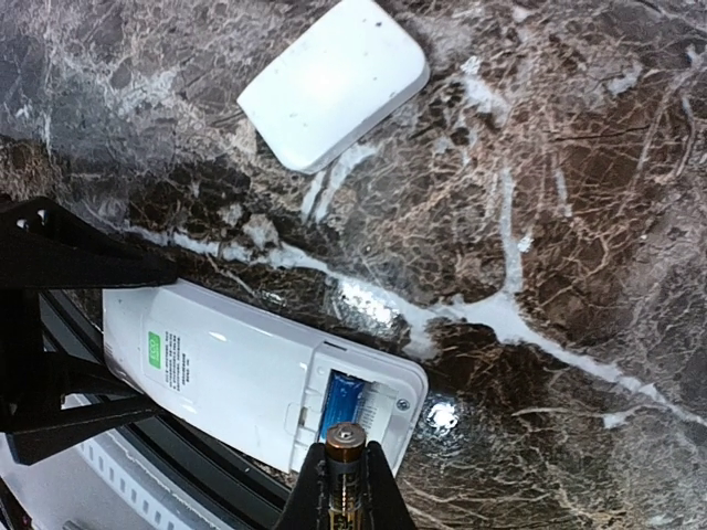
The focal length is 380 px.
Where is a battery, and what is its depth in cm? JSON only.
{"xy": [345, 392], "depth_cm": 11.1}
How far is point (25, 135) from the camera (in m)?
0.181
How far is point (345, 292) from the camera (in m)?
0.122
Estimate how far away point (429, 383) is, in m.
0.118
